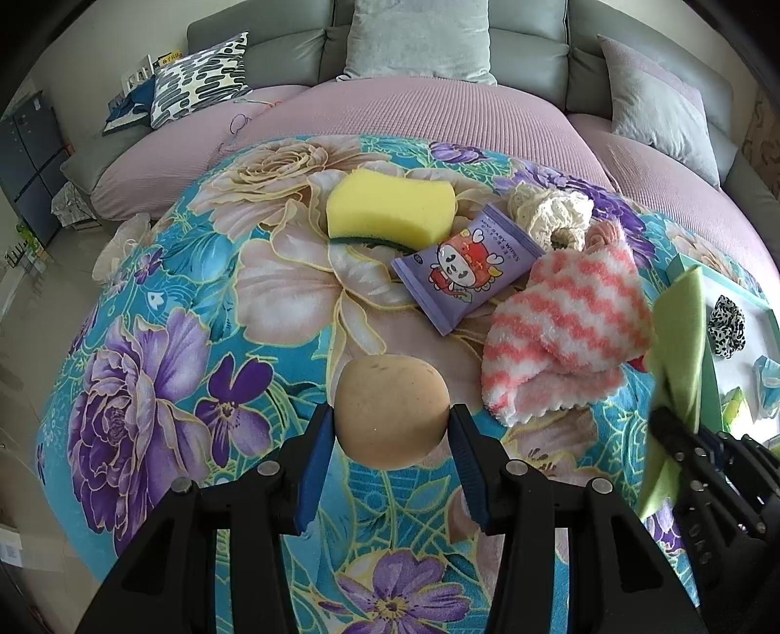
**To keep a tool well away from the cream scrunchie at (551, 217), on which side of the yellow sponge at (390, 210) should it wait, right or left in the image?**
Left

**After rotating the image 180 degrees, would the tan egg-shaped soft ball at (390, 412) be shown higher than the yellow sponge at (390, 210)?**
Yes

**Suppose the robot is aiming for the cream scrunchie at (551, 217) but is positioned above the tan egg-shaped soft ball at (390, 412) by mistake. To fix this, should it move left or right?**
Right

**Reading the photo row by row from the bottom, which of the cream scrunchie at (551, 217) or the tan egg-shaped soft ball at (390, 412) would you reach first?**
The tan egg-shaped soft ball

